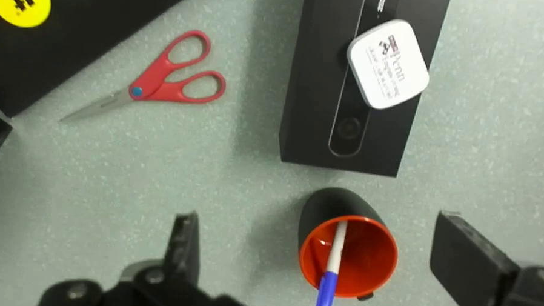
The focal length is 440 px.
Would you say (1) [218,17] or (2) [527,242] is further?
(2) [527,242]

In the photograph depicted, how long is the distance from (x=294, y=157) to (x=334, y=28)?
0.111 m

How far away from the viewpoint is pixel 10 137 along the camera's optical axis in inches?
18.14

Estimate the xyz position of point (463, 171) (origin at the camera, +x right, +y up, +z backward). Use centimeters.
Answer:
(19.7, -2.0, -48.2)

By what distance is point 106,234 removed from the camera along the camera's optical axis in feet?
1.648

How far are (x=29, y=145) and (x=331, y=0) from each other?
34.5cm

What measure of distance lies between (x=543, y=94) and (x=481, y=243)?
38.4 centimetres

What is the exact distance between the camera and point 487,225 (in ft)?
1.649

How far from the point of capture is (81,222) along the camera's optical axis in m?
0.496

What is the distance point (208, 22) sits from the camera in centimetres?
42.8

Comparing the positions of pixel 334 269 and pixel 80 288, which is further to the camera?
pixel 334 269

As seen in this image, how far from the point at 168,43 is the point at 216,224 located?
0.670 ft

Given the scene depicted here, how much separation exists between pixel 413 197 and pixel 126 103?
31.9 centimetres

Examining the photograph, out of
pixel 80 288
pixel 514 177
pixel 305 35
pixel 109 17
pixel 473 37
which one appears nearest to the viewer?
pixel 80 288

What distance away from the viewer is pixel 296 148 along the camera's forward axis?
393 mm

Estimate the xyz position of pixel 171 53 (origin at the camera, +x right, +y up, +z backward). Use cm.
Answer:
(-9.9, 9.8, -43.7)

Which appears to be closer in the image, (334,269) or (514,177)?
(334,269)

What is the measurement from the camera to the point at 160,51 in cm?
43.7

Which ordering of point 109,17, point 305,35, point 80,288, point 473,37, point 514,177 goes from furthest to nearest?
1. point 514,177
2. point 473,37
3. point 109,17
4. point 305,35
5. point 80,288

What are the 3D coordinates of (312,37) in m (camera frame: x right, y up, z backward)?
(0.031, 0.092, -0.365)

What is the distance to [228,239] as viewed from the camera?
0.507 meters

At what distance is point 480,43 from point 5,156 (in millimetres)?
499

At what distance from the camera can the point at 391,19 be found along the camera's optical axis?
1.186ft
